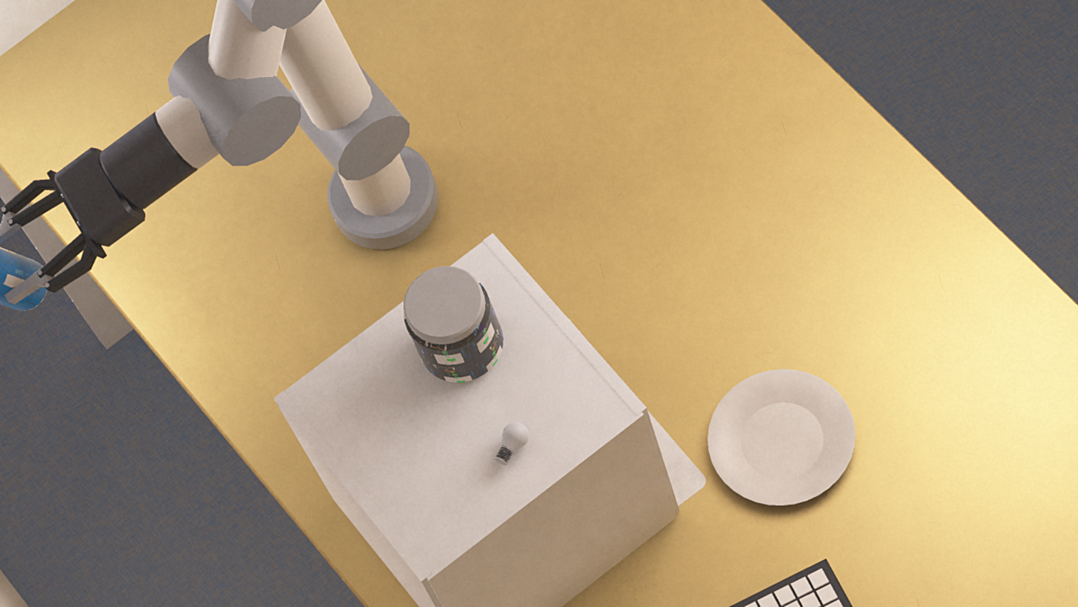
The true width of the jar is 0.08 m.
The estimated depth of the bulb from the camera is 2.89 m.
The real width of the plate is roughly 0.15 m.
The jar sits 2.87 m from the camera.
